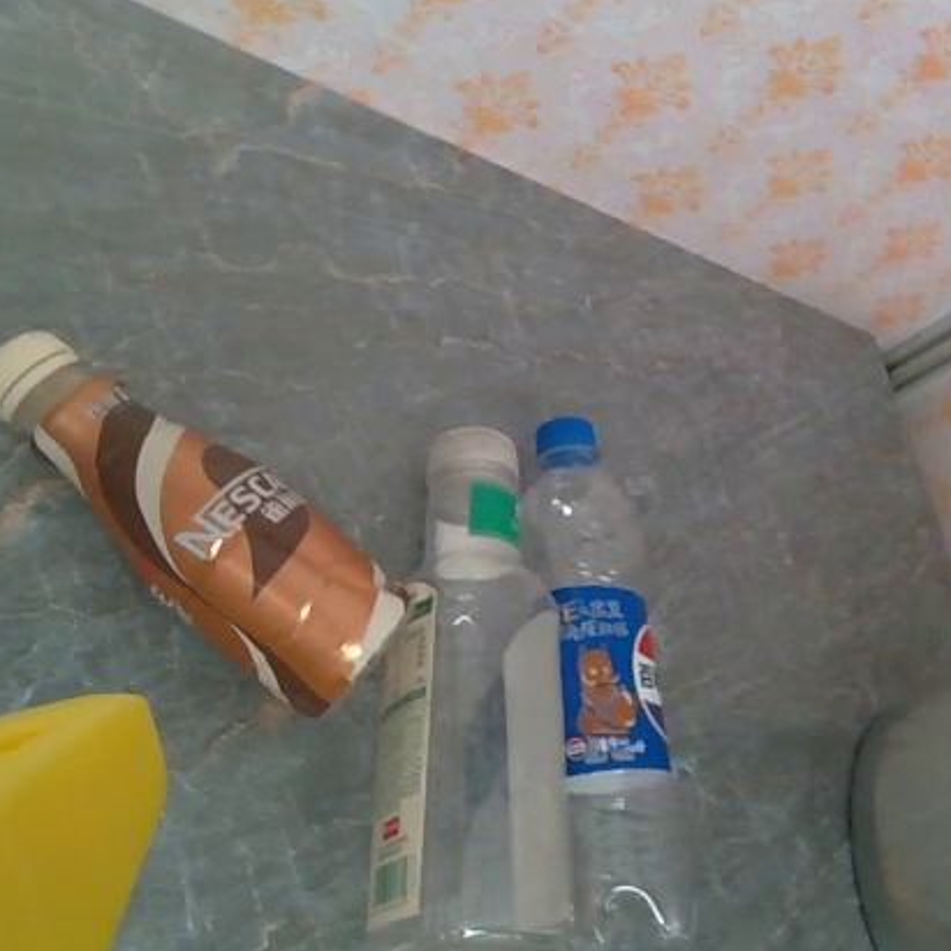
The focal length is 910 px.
Prompt: If the brown bottle @ (218, 542) were exchanged with the blue-capped bottle @ (600, 693), would the brown bottle @ (218, 542) have to travel leftward in the camera's view?
Response: No.

Prompt: If columns are counted from the image's left edge, is the brown bottle @ (218, 542)'s column number minus the blue-capped bottle @ (600, 693)'s positive or negative?
Response: Negative.

Prompt: Calling sorted(objects, key=lambda o: o.y) on pixel coordinates with y pointing down, which is last, the blue-capped bottle @ (600, 693) or the brown bottle @ (218, 542)?
Response: The blue-capped bottle.

Prompt: If the robot collected items in top-down order as shown in the photo, which of the blue-capped bottle @ (600, 693) or the brown bottle @ (218, 542) would be collected earlier?
Response: The brown bottle.

